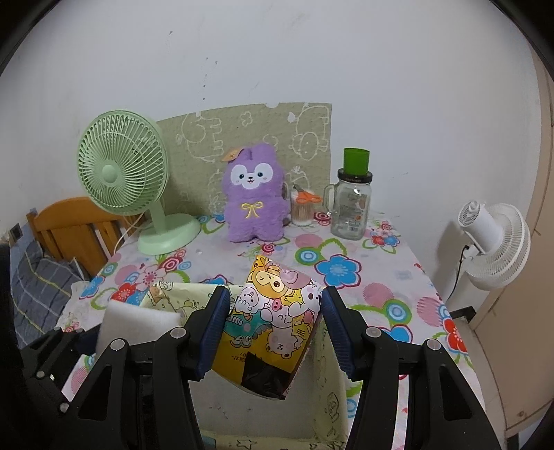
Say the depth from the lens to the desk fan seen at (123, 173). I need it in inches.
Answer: It's about 11.4 in away.
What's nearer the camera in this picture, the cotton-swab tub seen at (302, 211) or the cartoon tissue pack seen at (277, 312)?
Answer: The cartoon tissue pack, it seems.
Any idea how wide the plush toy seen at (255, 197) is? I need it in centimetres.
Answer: I'd estimate 11.9 cm.
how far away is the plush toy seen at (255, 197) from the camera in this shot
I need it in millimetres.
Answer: It's about 422 mm away.
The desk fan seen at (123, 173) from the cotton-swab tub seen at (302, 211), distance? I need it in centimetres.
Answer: I'd say 38.0 cm.
